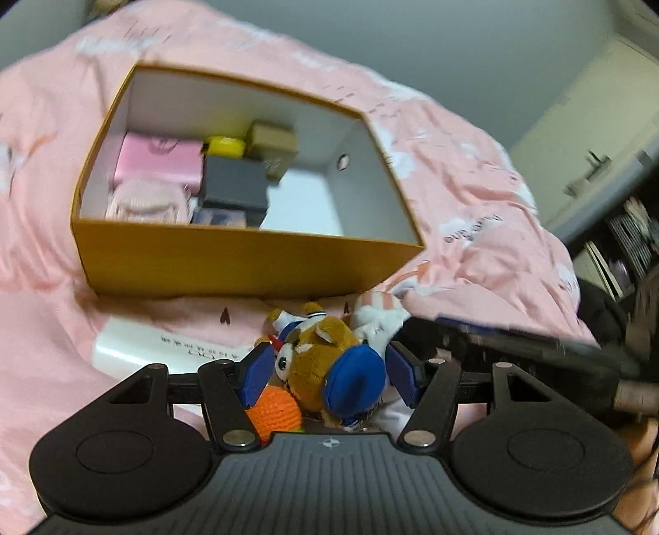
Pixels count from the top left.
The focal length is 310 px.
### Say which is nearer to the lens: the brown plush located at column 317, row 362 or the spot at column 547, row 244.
That would be the brown plush located at column 317, row 362.

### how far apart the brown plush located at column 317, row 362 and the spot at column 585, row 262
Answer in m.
Around 2.341 m.

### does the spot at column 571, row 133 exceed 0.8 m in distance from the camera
Yes

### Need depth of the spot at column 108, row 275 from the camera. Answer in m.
Around 0.189 m.

